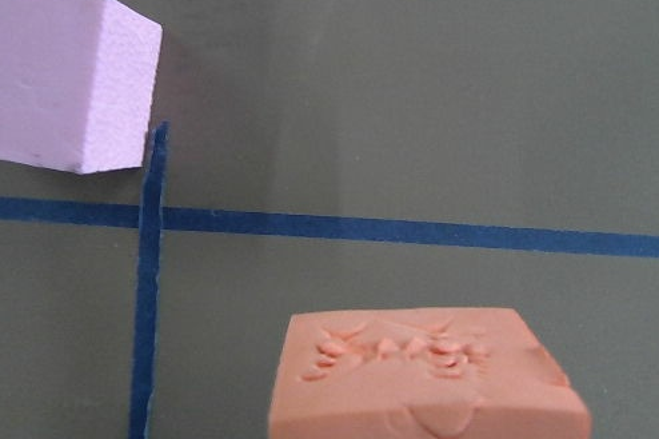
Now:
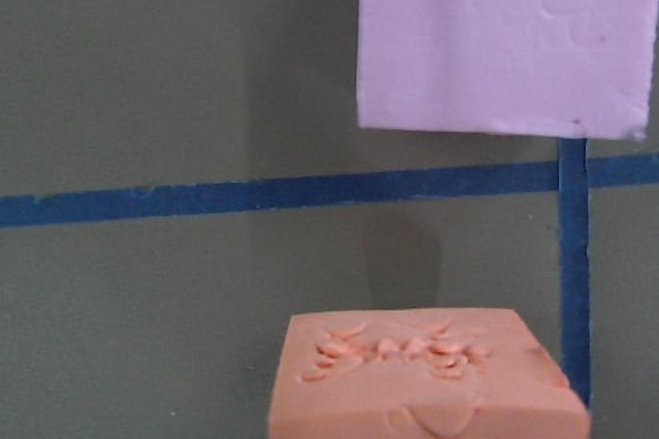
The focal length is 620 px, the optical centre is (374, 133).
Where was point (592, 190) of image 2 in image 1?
[165, 228]
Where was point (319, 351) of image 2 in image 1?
moved
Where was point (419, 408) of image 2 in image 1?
moved
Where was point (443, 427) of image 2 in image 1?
moved
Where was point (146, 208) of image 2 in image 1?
out of view
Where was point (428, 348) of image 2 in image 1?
moved
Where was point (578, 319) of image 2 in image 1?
[148, 329]
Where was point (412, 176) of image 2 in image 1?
[30, 203]
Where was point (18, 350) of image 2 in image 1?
out of view
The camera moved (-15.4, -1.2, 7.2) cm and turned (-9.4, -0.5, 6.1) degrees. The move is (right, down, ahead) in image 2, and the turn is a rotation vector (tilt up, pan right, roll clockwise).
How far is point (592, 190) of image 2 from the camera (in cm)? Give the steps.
In image 1: (165, 228)
Lens distortion: small
With the camera's turn undone = (165, 228) rotated by (9.4, 0.5, -6.1) degrees = (180, 147)
Parallax in x = 180 - 592 = -412 px
Pixels from centre = 180 - 374 = -194 px
Depth = (focal length * move right - pixels from centre * move ahead) / parallax = (620 * (-15.4) - (-194) * 7.2) / (-412) = (-9548 - (-1396.8)) / (-412) = -8151.2 / (-412) = 19.8 cm
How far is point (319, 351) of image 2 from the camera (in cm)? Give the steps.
In image 1: it moved, so can't triangulate
Depth by eye ~ 13.5 cm
